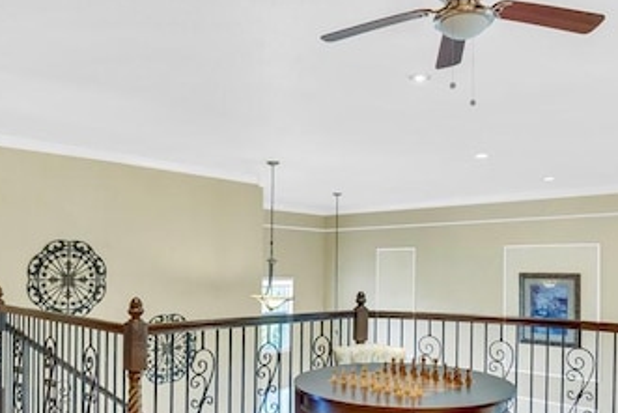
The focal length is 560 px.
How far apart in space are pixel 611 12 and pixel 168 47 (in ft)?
7.41

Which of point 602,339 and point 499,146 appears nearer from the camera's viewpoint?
point 499,146

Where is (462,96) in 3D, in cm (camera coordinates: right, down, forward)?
(108, -77, 406)

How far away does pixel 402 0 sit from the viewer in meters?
2.64

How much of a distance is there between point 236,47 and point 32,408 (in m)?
3.16

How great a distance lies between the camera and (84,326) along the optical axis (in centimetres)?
320

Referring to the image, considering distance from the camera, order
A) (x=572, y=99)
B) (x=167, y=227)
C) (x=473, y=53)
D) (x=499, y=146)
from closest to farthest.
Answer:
1. (x=473, y=53)
2. (x=572, y=99)
3. (x=499, y=146)
4. (x=167, y=227)

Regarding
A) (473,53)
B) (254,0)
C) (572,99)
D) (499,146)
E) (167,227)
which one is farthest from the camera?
(167,227)

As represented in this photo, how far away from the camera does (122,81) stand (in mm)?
3775

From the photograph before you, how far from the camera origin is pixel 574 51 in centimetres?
322

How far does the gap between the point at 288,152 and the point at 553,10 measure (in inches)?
155

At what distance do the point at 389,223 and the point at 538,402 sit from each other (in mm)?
3839

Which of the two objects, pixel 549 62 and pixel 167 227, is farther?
pixel 167 227

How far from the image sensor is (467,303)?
8816 millimetres

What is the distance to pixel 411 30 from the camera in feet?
9.86

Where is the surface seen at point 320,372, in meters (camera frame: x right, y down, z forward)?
(0.05, 0.80, 2.59)

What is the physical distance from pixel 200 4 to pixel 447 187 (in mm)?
6019

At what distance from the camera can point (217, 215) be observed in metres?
7.22

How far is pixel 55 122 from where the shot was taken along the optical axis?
4.87 metres

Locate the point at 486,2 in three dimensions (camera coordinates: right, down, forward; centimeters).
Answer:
(82, -93, 269)

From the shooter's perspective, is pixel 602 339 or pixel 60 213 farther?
pixel 602 339

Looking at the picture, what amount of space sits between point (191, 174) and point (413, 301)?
4670 millimetres

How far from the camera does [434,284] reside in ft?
30.5
